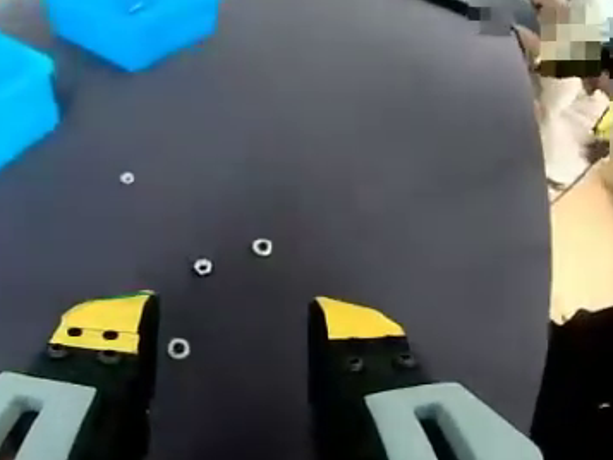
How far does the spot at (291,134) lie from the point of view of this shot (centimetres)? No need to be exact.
Roughly 24 cm.
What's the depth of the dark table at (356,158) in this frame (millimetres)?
Estimated at 242 mm.
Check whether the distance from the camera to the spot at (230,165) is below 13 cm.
no
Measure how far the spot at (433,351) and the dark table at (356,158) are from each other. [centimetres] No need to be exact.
approx 13 cm
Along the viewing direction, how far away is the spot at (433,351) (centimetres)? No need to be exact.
Looks like 18 cm.
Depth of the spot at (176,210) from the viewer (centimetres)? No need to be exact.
Around 19 cm.
